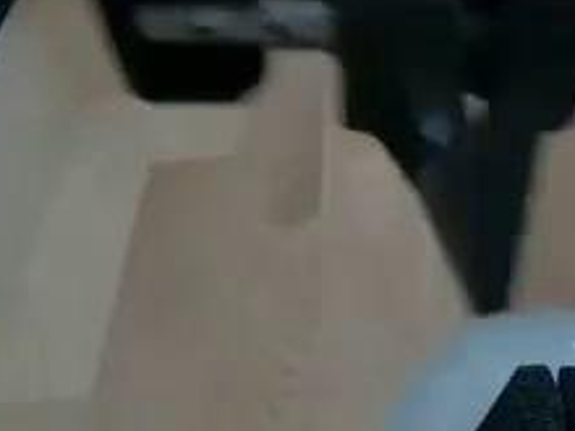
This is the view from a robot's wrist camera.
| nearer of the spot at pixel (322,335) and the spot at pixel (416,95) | spot at pixel (416,95) |
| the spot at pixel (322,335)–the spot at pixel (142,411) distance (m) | 0.073 |
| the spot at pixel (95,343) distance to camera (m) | 0.369 |
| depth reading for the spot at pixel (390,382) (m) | 0.321 |
